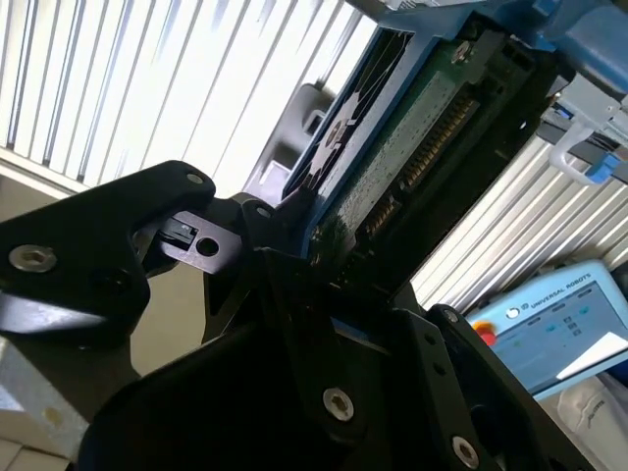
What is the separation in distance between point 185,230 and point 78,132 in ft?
1.40

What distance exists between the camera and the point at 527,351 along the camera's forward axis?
21.95 inches

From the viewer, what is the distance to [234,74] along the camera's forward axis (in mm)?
406

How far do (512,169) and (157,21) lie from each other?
0.42 meters

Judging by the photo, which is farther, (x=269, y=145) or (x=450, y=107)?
(x=269, y=145)

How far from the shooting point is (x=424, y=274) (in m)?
0.53

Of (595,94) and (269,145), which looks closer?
(595,94)

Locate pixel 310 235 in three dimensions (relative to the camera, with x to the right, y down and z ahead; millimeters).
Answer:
(-1, 1, 131)

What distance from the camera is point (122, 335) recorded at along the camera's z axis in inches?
2.68

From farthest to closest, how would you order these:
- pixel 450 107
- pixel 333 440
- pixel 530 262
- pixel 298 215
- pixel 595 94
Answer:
pixel 530 262, pixel 595 94, pixel 298 215, pixel 450 107, pixel 333 440

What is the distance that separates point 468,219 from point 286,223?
409 millimetres

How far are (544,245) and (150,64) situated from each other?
0.52 m

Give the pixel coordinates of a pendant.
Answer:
[559,324]

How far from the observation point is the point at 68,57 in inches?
15.83

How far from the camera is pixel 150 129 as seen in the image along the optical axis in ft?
1.44

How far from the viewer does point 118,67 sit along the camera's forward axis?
1.331ft

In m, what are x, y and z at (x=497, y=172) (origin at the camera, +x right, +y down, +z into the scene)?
(0.046, -0.015, 0.095)

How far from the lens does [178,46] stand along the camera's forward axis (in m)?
0.39
